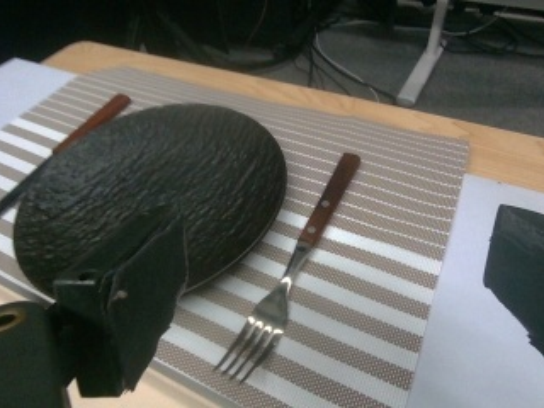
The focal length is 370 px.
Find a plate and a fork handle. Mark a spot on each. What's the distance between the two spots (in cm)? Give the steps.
Plate: at (192, 157), depth: about 32.6 cm
Fork handle: at (347, 165), depth: about 31.1 cm
Gap in the image plane: about 13.5 cm
Depth gap = 32.6 - 31.1 = 1.5 cm
Distance = sqrt(gap in the image plane^2 + depth gap^2) = sqrt(13.5^2 + 1.5^2) = 13.6 cm
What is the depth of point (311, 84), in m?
1.551
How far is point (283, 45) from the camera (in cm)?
158.1
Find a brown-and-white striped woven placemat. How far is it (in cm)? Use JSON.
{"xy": [342, 361], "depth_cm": 22.0}
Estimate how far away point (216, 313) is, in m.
0.243
